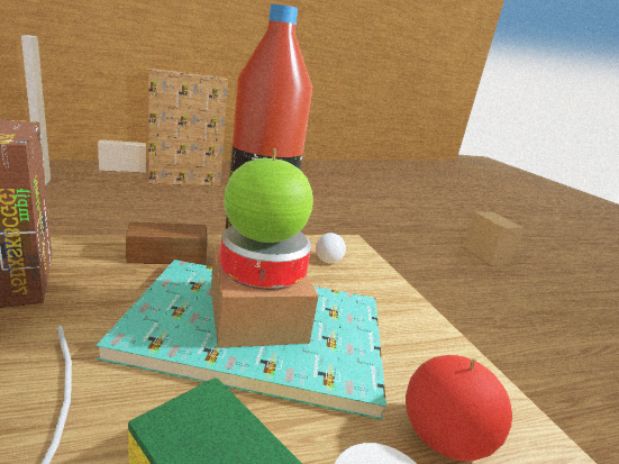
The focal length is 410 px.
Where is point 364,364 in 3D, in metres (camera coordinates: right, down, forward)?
(0.050, 0.121, 0.377)

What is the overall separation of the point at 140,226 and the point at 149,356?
0.221 meters

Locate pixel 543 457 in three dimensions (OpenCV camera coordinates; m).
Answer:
(0.184, 0.178, 0.333)

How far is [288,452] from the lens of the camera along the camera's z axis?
0.824 feet

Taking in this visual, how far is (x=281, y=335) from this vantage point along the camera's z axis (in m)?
0.377

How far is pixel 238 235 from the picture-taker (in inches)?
14.82

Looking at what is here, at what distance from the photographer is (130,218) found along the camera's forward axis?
7.286ft

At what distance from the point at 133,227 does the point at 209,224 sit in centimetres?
184.4

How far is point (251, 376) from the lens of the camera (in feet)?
1.111

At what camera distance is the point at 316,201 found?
298.4 cm

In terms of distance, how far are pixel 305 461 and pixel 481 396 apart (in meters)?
0.132

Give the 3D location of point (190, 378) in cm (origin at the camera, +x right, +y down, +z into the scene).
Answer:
(-10.1, 12.4, 34.5)

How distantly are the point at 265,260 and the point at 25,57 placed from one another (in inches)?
100.39

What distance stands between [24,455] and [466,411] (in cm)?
29.5

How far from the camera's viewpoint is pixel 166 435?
24.7cm

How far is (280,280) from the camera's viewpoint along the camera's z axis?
359 millimetres

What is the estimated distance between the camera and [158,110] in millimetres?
2621

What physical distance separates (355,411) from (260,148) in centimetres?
28.7
